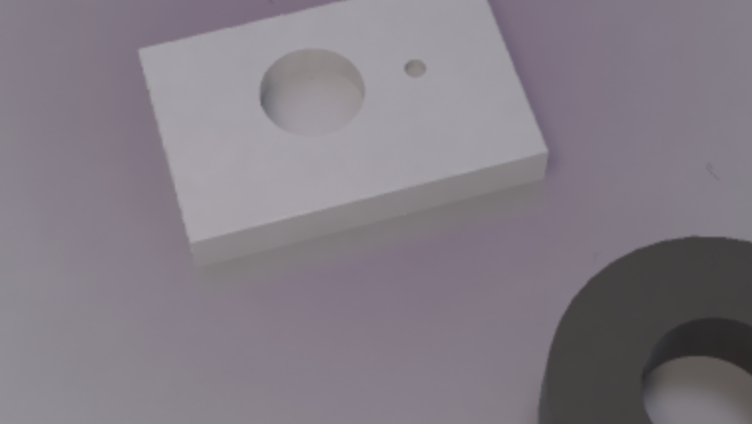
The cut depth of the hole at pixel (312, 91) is 8 mm.
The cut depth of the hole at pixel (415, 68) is 3 mm.
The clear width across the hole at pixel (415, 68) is 5 mm.
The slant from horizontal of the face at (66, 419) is 0°.
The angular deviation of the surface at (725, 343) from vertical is 0°.
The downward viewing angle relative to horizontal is 60°.
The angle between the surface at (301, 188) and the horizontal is 0°.
